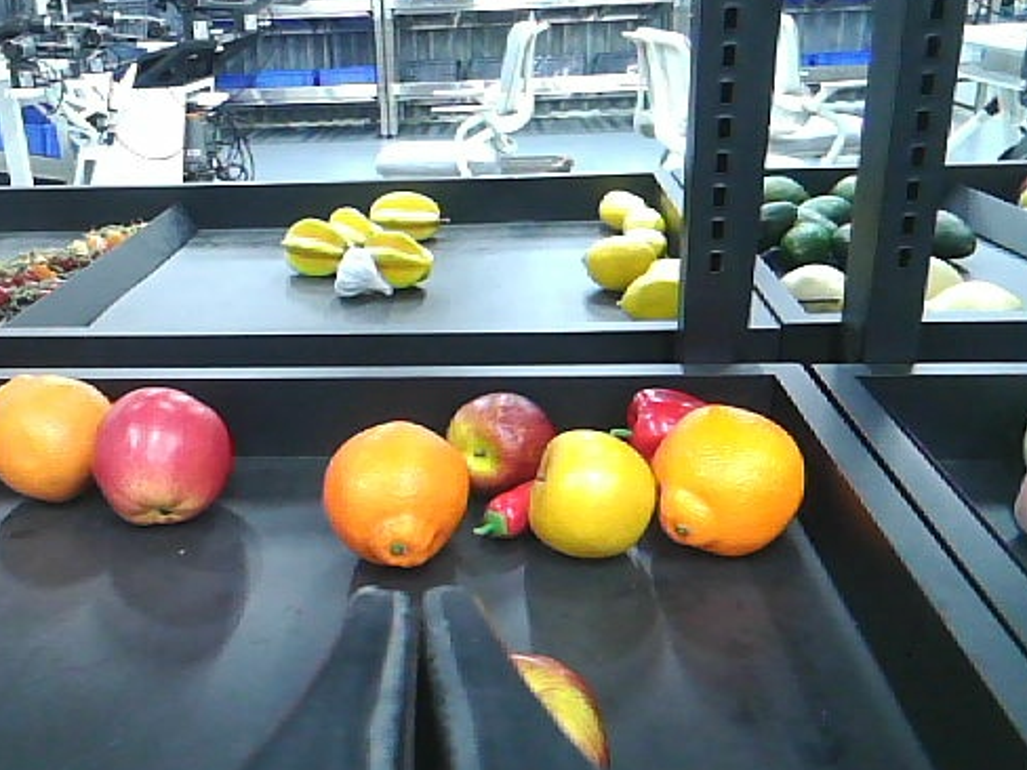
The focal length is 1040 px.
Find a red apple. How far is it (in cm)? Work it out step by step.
Location: (160, 449)
Edges: (95, 456), (232, 456)
Span in the image = 232 - 95 = 137 px
True span ~ 9.3 cm
Depth = focal length * true span / span in the image = 1040 * 9.3 / 137 = 70.6 cm
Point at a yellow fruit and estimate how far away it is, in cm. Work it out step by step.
Location: (312, 240)
Edges: (301, 271), (324, 222)
Span in the image = sqrt((324 - 301)**2 + (271 - 222)**2) = 54 px
True span ~ 7.0 cm
Depth = focal length * true span / span in the image = 1040 * 7.0 / 54 = 134.8 cm
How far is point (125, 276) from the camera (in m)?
1.332
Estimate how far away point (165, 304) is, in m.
1.260
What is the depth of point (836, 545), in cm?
63.4
